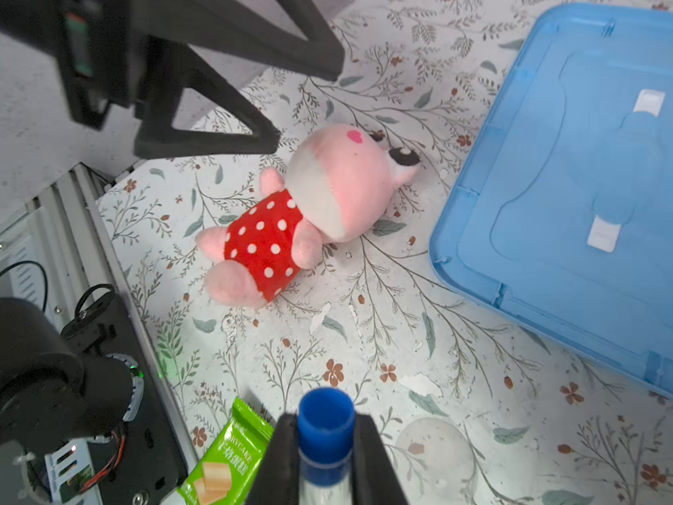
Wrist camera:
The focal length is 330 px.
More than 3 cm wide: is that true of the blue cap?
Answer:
no
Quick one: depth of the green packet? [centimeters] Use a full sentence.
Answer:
The camera is separated from the green packet by 25.6 cm.
